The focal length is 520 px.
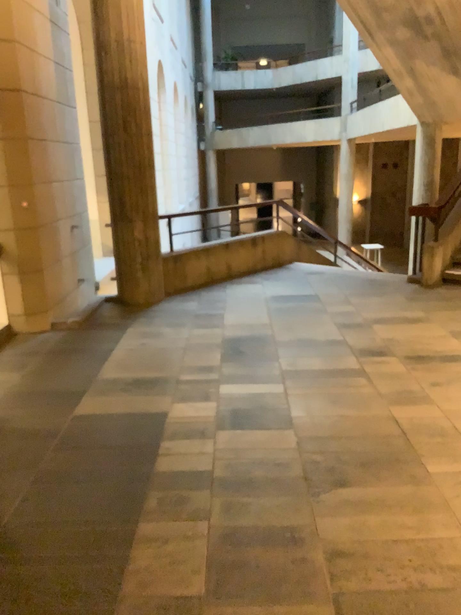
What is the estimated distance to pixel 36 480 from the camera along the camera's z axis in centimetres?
254

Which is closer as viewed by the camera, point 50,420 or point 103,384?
point 50,420

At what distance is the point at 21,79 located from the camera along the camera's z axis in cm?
452

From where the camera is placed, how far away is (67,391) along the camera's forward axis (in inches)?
140

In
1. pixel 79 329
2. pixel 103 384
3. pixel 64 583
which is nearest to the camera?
pixel 64 583

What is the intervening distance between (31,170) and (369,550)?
414cm

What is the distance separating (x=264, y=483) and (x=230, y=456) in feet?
0.94

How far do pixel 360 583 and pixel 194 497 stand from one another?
82 cm

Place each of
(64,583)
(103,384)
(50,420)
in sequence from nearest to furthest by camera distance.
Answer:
(64,583)
(50,420)
(103,384)

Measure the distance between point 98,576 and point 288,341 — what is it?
2.72m

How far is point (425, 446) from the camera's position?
272 cm

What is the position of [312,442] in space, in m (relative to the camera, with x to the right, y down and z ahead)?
(0.45, 0.77, 2.83)

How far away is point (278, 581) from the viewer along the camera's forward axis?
1899 millimetres

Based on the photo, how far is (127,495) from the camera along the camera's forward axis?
2.41 meters

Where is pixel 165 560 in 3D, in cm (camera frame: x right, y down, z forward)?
(-25, 101, 201)

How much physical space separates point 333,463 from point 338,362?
1364 millimetres

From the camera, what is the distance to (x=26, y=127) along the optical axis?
4598 mm

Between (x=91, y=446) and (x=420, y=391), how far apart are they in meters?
2.09

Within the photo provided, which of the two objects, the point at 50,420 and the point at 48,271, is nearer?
the point at 50,420

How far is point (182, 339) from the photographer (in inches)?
177

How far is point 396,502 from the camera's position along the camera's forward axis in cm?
231

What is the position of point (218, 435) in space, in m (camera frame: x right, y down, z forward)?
(-0.06, 0.76, 2.93)
